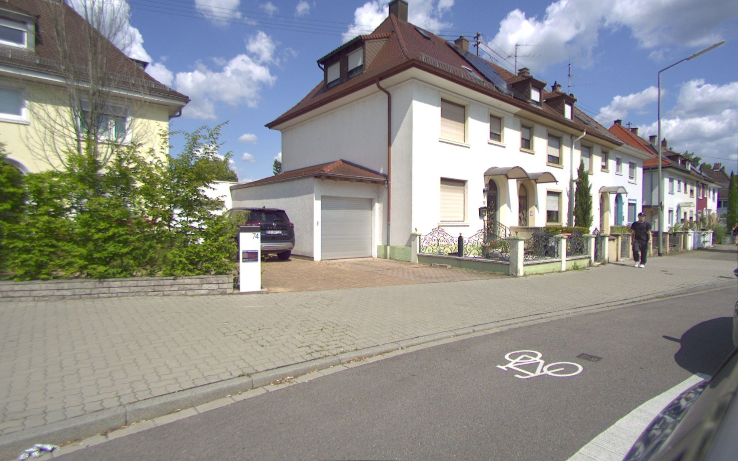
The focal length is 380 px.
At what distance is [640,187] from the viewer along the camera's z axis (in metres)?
28.1

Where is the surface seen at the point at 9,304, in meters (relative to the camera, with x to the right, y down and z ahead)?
(-5.31, 1.13, 5.72)

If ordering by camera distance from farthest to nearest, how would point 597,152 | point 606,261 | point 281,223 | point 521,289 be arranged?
1. point 597,152
2. point 606,261
3. point 281,223
4. point 521,289

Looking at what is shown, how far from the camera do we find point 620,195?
2598cm

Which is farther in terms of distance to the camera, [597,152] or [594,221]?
[597,152]

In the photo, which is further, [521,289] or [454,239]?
[454,239]

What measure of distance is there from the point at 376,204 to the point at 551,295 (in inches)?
294

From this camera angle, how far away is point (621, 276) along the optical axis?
10243 mm

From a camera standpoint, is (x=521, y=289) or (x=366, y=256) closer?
(x=521, y=289)

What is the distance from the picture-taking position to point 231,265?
22.6 ft

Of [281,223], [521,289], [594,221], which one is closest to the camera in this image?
[521,289]

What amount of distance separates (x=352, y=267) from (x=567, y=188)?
1493 cm

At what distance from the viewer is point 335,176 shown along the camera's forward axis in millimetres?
12542

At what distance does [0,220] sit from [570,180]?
73.5 ft

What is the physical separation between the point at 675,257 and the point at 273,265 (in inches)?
642

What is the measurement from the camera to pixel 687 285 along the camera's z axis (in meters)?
9.06

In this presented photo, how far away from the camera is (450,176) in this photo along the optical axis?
556 inches

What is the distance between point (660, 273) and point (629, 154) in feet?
63.7

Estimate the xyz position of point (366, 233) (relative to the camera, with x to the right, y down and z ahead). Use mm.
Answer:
(105, 272, 14222)

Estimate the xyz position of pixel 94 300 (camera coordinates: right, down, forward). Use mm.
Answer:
(-4214, 1121, 5966)

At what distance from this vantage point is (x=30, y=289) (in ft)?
19.4

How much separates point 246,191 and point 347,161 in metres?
4.76

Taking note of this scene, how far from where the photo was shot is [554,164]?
19323mm
